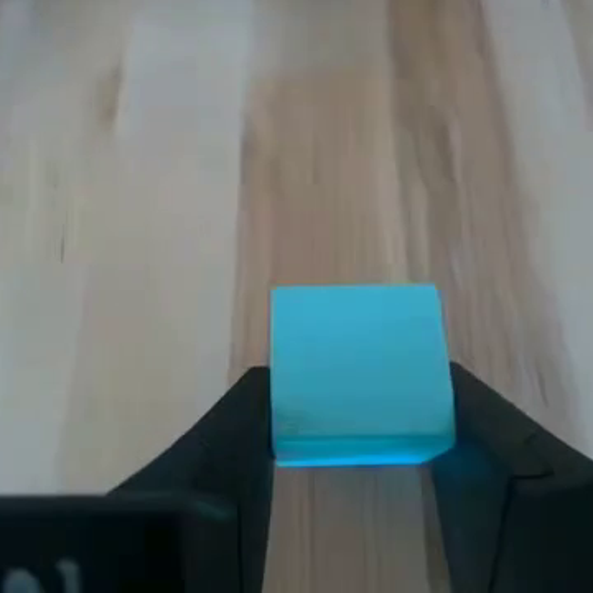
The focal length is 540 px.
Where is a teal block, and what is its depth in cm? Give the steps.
Location: (359, 353)
Endpoints: (359, 285), (363, 463)
Apparent size = sqrt((363 - 359)**2 + (463 - 285)**2) = 178 px
Actual size ~ 3.1 cm
Distance from the camera = focal length * actual size / apparent size = 540 * 3.1 / 178 = 9.4 cm
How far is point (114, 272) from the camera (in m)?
0.15
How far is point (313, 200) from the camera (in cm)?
14.1
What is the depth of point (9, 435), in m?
0.14
